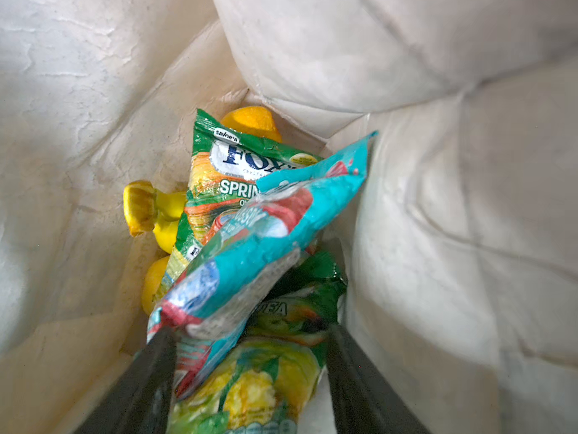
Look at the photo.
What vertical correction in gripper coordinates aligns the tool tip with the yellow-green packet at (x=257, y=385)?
4.3 centimetres down
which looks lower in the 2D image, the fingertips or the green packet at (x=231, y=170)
The fingertips
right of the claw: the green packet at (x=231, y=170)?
No
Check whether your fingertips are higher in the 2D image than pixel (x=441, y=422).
Yes
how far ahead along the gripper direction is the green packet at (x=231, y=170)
Around 13.7 centimetres
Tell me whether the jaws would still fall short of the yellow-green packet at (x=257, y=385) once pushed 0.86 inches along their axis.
No
